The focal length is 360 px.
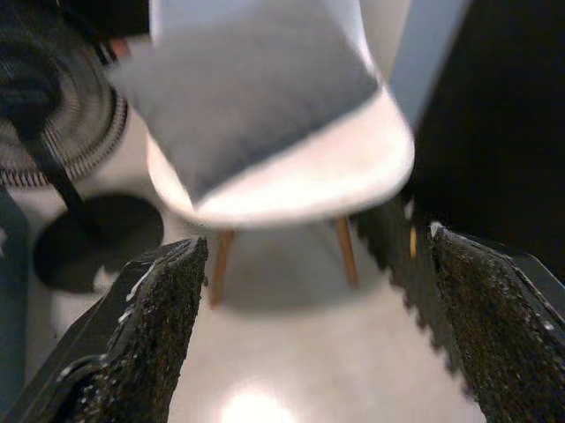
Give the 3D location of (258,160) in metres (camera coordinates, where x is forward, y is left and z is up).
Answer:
(0.600, 0.045, 0.083)

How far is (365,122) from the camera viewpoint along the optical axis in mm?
676

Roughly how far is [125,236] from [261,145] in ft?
1.925

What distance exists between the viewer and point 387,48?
77.2 centimetres

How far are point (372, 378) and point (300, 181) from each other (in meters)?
0.525

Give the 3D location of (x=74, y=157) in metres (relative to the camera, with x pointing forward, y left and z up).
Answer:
(0.714, 0.420, 0.106)

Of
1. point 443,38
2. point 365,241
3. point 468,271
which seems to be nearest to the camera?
point 468,271

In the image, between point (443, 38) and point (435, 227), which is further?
point (443, 38)

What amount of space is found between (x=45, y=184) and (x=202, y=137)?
0.381 m

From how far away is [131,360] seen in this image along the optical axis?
0.202 feet

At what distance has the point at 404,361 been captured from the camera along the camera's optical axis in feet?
2.779

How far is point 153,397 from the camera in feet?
0.238

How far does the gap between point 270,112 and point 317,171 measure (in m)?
0.125

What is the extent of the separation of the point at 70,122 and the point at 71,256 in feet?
1.363

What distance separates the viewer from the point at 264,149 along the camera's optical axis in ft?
1.917

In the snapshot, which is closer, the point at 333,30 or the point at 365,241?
the point at 333,30

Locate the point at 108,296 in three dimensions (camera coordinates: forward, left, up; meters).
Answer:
(0.070, 0.035, -0.017)

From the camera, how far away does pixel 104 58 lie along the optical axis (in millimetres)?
674

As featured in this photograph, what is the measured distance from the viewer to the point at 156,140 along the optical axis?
0.575 meters

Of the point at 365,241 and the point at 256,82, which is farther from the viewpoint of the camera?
the point at 365,241

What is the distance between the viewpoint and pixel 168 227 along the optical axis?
1.014m

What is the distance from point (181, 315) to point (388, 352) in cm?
87.4

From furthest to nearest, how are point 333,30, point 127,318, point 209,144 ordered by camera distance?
point 333,30 > point 209,144 > point 127,318
